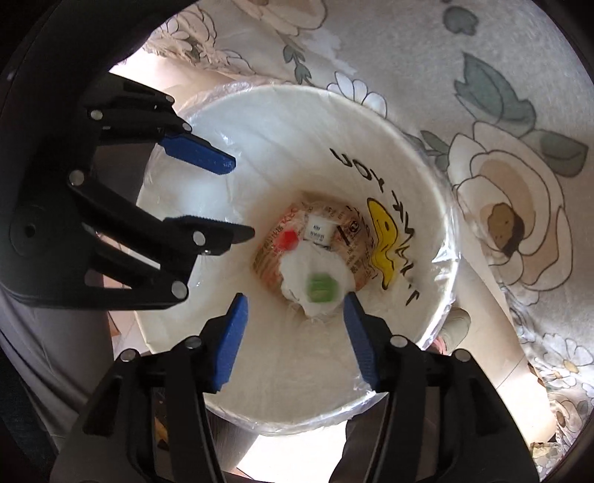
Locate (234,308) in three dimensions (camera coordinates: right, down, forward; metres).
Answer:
(-0.029, 0.031, 0.104)

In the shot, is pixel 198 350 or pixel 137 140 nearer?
pixel 198 350

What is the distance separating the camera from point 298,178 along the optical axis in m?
0.296

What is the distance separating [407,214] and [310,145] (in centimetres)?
11.5

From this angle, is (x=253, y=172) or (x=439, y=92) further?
(x=253, y=172)

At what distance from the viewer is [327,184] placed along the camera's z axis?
1.012 feet

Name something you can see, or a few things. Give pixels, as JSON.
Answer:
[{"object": "floral cloth", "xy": [483, 93]}]

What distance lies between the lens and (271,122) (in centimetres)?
17.6

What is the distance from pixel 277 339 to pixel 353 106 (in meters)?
0.241

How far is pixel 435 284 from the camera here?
0.352 feet

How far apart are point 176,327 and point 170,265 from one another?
13.2cm

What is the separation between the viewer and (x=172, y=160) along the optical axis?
0.530ft

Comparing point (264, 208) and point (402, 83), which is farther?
point (264, 208)

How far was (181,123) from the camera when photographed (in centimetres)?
11.4

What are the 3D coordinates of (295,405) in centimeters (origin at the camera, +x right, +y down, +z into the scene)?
(0.1, 11.8, 13.6)

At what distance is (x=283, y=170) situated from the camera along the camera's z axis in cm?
26.3

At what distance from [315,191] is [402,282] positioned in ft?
0.693

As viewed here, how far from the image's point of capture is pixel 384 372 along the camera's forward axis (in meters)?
0.066
